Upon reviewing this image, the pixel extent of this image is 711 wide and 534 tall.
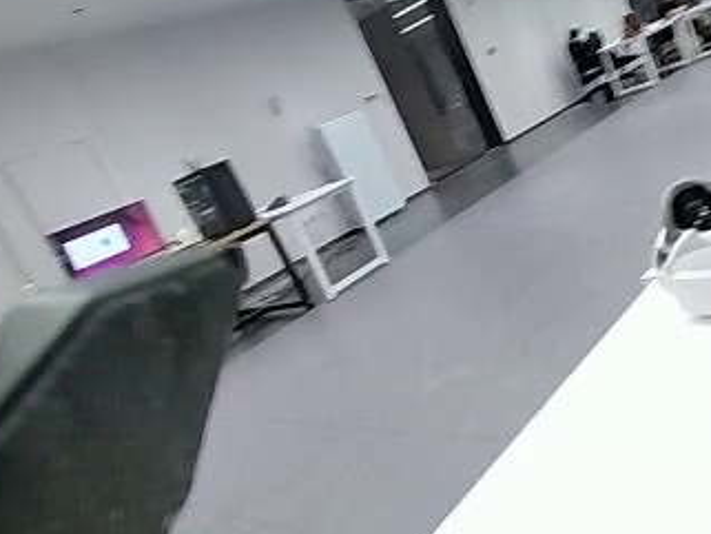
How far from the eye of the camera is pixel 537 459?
0.618 metres

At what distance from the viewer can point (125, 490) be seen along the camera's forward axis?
0.240 ft

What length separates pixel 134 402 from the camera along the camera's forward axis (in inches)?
2.92

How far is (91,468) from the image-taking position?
68mm

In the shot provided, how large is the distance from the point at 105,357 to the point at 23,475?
1.3 centimetres

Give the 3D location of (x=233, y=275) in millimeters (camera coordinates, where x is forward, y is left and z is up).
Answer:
(95, 16, -1)

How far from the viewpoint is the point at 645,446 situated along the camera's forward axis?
569mm

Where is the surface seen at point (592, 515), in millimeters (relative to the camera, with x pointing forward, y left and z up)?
(520, -188, -197)

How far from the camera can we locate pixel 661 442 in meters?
0.562

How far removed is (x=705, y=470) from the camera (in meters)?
0.504

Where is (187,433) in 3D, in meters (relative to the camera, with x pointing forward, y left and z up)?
(0.085, 0.020, -0.020)

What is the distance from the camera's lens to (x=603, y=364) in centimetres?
72.3

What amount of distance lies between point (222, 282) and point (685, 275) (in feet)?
2.432

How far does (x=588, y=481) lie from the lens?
22.05 inches
